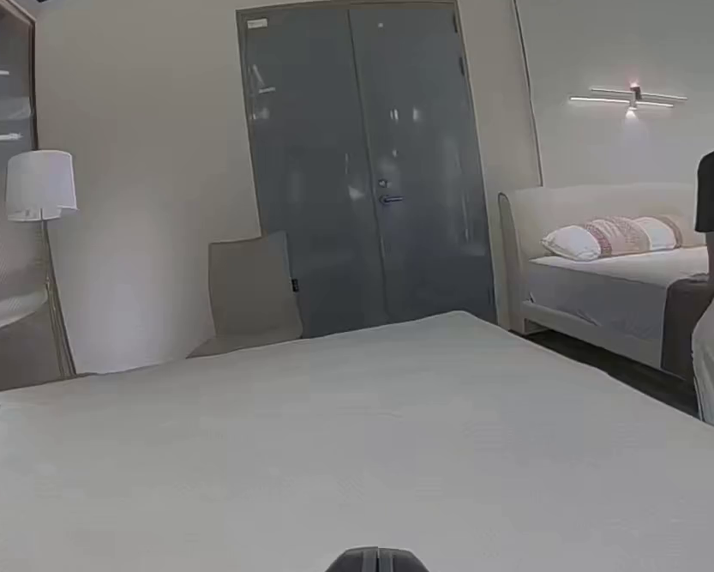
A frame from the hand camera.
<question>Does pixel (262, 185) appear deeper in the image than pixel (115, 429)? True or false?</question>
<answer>True.</answer>
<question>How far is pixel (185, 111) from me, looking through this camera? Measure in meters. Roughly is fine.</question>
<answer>2.8 m.</answer>
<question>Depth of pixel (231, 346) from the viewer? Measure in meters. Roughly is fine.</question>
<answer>1.9 m.</answer>
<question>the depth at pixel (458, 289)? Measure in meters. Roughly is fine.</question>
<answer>3.2 m.</answer>
